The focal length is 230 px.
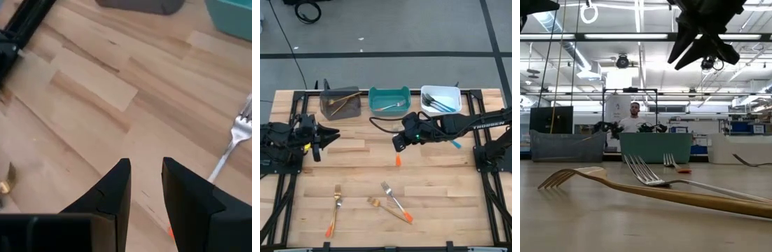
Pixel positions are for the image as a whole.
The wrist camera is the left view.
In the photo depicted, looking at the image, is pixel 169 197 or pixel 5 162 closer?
pixel 169 197

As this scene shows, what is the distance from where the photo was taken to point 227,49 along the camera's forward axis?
12.00 inches

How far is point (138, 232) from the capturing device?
28.6cm

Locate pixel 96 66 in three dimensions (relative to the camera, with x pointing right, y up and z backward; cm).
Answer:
(-5.2, 10.4, -39.5)

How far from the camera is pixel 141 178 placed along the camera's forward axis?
30.4 cm

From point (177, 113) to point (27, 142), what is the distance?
0.274 meters

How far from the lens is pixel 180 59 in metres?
0.331

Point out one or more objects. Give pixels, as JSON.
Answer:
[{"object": "orange handle", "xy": [171, 232]}]

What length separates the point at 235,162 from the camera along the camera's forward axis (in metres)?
0.263

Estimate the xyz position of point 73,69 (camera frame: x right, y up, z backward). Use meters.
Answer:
(-0.095, 0.103, -0.415)

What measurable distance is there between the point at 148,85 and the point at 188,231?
0.933 ft

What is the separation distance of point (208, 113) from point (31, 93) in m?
0.335

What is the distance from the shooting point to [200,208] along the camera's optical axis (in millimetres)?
65

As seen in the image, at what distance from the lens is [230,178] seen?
0.854 feet

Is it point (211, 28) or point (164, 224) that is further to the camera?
point (211, 28)

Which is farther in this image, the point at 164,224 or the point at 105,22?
the point at 105,22

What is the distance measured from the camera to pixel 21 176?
1.301 ft

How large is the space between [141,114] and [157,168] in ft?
0.270
